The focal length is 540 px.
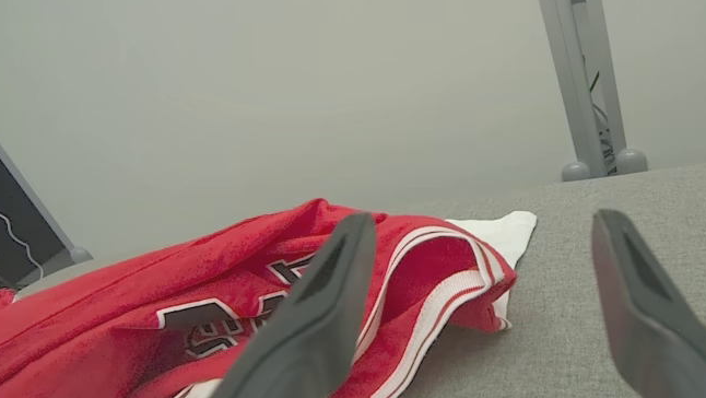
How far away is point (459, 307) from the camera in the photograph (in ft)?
0.80

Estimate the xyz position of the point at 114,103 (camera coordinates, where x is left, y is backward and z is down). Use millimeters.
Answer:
(359, -923, -149)

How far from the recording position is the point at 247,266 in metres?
0.33

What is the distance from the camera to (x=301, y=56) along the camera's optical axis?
2.462 ft

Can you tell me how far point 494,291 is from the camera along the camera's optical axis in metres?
0.24

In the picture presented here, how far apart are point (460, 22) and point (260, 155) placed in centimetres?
37.9

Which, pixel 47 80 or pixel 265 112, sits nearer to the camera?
pixel 265 112

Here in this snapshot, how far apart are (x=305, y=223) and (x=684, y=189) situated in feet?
0.83

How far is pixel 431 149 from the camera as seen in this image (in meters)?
0.74

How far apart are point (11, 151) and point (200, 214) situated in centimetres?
36.2

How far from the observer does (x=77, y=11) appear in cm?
85.5

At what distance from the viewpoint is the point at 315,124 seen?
797mm

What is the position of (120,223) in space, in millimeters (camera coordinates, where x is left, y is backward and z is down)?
(403, -1072, 42)

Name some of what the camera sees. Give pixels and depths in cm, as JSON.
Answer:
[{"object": "garment", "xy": [105, 344], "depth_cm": 29.1}]

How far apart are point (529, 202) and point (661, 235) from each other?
0.376 feet

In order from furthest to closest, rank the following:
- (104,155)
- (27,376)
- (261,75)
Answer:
1. (104,155)
2. (261,75)
3. (27,376)

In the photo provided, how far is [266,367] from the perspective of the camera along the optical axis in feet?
0.25

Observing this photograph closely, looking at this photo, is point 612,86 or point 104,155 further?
point 104,155
